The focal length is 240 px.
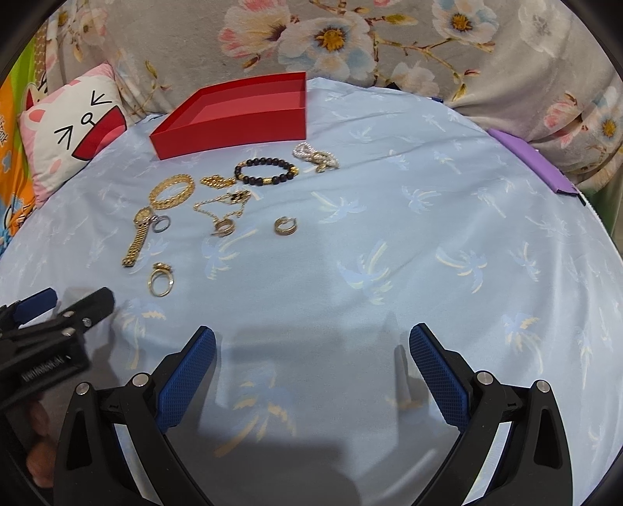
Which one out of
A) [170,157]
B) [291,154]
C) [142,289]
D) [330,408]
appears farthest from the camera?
[170,157]

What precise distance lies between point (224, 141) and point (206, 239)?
19.8 centimetres

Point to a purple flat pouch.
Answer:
(534, 164)

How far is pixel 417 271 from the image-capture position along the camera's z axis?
0.510 ft

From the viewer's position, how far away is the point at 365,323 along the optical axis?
133 mm

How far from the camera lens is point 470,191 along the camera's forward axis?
22.4 centimetres

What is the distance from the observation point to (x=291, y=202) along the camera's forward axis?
0.683 feet

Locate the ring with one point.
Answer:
[161,280]

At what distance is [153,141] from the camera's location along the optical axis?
0.278 meters

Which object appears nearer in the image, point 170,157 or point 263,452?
point 263,452

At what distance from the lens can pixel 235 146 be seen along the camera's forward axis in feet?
0.997

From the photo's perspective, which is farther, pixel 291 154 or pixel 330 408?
pixel 291 154

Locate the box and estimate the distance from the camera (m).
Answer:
[234,125], 0.278 m

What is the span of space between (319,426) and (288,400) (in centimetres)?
2.1

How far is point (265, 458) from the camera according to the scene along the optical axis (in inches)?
3.35

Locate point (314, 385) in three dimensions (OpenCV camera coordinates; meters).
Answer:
(0.001, 0.063, 0.111)

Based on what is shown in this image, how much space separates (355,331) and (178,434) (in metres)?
0.116

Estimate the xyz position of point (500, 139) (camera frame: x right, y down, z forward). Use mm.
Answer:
(445, -289, 385)

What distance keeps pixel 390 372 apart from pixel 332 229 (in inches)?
4.44

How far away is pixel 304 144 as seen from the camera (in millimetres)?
272
